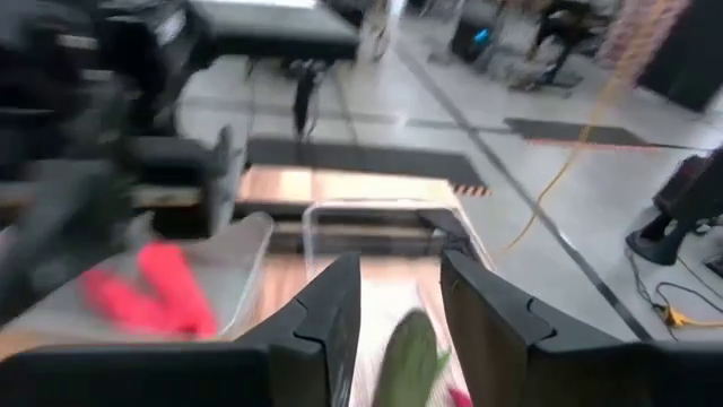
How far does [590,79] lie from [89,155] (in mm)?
6300

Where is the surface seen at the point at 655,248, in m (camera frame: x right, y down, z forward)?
(1.666, 0.245, 2.100)

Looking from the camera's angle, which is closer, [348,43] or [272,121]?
[348,43]

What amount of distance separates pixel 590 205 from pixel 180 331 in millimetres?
2742

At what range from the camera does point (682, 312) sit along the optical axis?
1774 millimetres

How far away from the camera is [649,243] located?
2139 millimetres

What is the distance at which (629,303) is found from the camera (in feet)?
5.750

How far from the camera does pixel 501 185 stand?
2.441 m

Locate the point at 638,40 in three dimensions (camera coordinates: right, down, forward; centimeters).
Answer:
(366.9, -225.0, 491.6)

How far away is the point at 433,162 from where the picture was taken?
2.517m

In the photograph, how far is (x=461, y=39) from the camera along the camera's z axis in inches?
177.52

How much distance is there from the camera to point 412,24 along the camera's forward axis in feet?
16.411

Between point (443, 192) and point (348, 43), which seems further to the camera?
point (348, 43)

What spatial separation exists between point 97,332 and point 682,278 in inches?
103.23

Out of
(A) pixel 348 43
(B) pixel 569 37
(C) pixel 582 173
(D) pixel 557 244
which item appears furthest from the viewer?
(B) pixel 569 37

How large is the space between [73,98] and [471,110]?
11.800 feet

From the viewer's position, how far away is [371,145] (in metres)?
2.542

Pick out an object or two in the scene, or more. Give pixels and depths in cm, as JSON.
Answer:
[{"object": "cucumber", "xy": [409, 353], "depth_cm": 30.7}]
